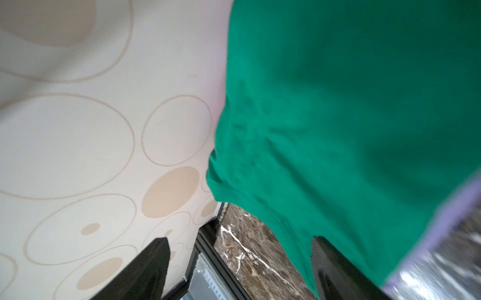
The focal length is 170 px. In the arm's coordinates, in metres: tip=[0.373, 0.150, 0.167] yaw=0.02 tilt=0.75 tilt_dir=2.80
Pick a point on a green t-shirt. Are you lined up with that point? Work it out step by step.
Green t-shirt: at (348, 133)
Going straight down, the gripper lands at: (295, 193)
Gap right in the image ≈ 0.035 m
Gap up in the image ≈ 0.055 m
Image right, in the arm's axes = (cos(yaw), sin(yaw)) = (cos(0.02), sin(0.02)) = (1.000, 0.020)
Image up, in the arm's axes = (-sin(yaw), cos(yaw)) = (-0.020, 1.000)
Move = gap right · image right + gap up · image up = 0.035 · (1.000, 0.020) + 0.055 · (-0.020, 1.000) = (0.034, 0.056) m
Target = tip + move = (0.373, 0.150) + (0.034, 0.056) = (0.407, 0.206) m
Length of the move = √(0.034² + 0.056²) = 0.066 m
Lined up (within 0.02 m)? 0.066 ≥ 0.02, so no
